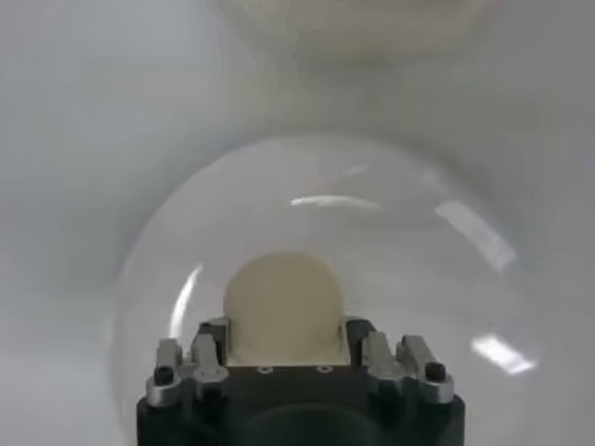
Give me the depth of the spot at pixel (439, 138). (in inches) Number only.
13
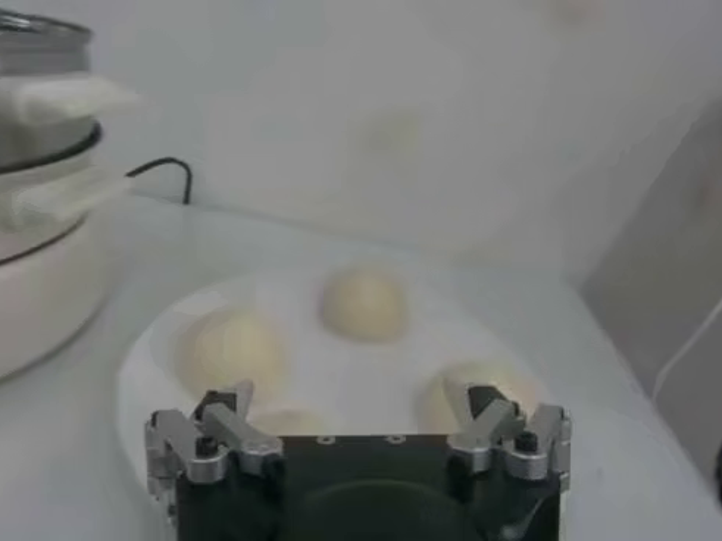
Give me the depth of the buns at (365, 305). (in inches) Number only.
16
